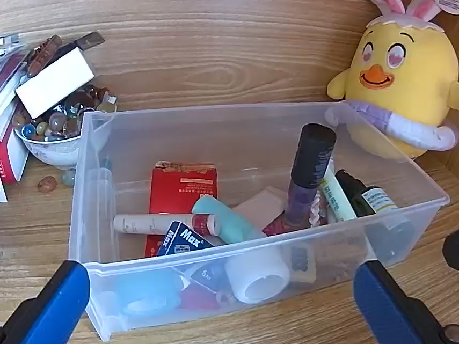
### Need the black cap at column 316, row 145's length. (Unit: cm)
4.9

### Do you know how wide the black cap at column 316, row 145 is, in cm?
2.5

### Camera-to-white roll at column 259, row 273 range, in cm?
18.3

